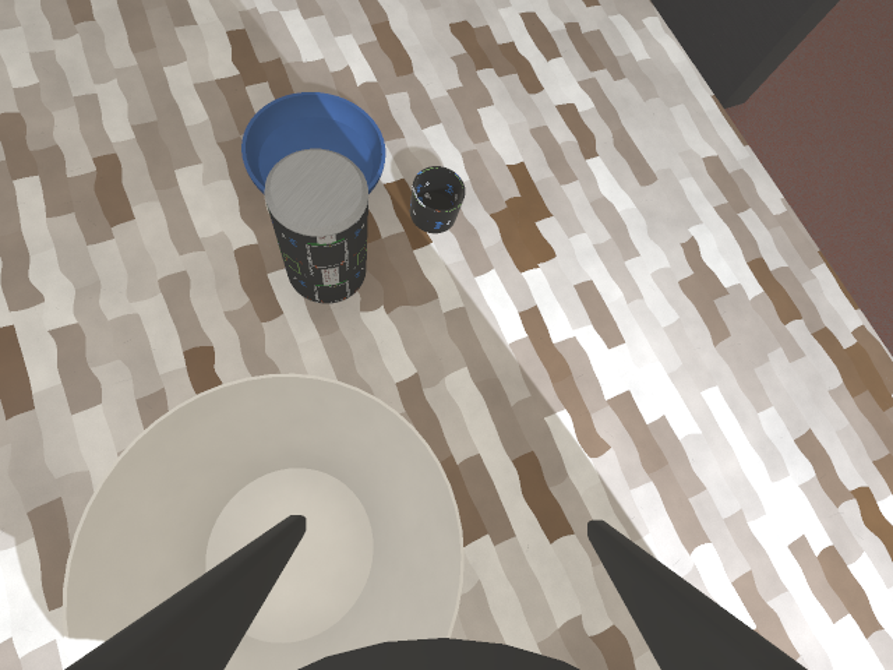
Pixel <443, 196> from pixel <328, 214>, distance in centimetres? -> 18.1
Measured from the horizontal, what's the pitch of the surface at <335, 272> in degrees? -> 90
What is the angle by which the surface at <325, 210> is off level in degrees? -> 0
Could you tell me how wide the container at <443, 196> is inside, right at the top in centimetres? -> 4.2
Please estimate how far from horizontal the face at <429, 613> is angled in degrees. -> 57
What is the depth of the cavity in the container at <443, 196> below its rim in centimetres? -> 3.5
